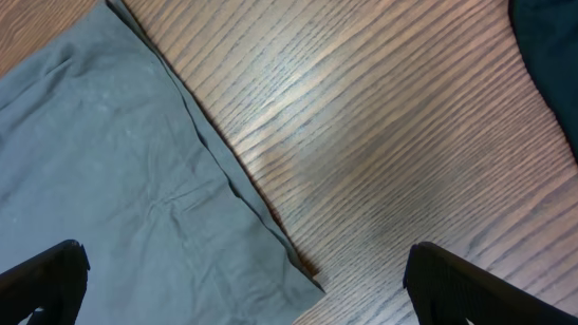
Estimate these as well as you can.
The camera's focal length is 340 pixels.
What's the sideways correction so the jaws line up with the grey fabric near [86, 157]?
Left: 14.1 cm.

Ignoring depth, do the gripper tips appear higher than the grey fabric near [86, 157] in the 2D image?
Nope.

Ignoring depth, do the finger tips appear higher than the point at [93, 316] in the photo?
Yep.

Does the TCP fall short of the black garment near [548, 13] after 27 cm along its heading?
Nope.

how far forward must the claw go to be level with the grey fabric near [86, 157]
19.0 cm.

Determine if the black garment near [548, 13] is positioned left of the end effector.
Nope.

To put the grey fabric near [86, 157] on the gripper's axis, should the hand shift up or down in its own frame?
Down.

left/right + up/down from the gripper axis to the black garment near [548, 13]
Right: 18.8 cm, then up: 5.2 cm.

